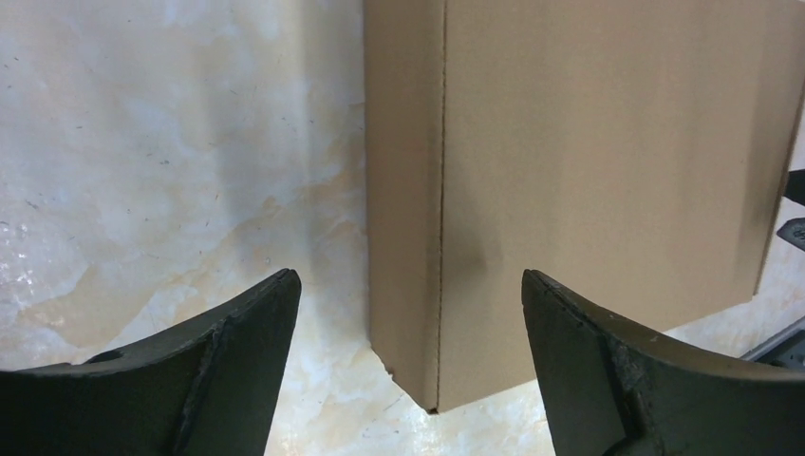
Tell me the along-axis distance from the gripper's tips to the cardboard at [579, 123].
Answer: Roughly 2.4 in.
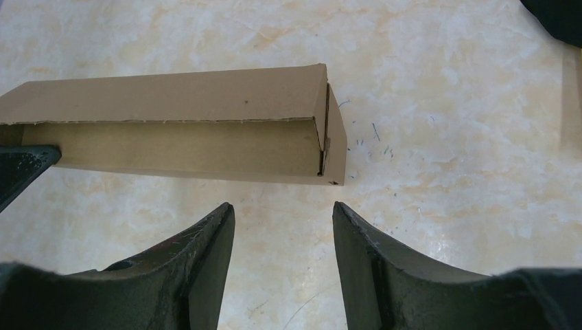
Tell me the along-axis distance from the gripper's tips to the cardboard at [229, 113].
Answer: Roughly 2.1 in.
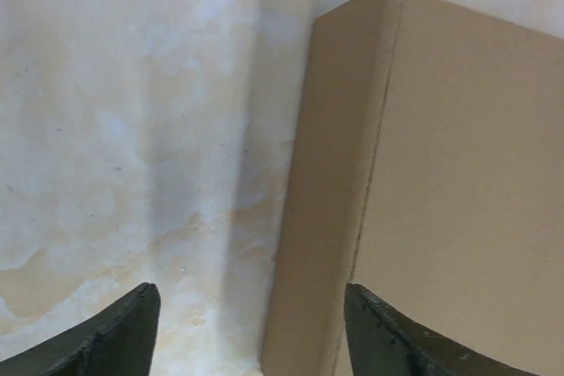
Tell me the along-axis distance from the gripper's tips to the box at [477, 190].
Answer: Roughly 2.1 in.
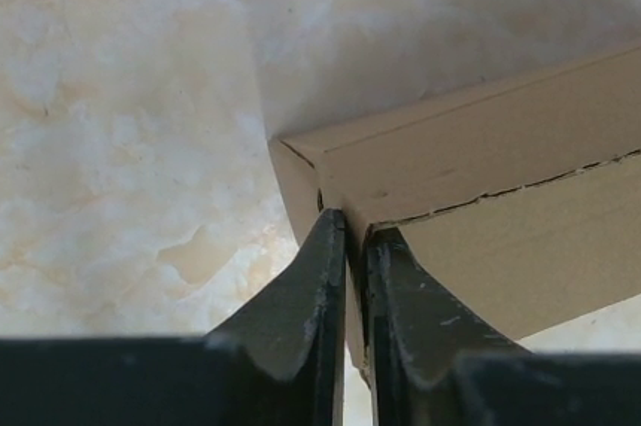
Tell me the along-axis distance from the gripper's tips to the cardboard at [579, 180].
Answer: Roughly 1.1 in.
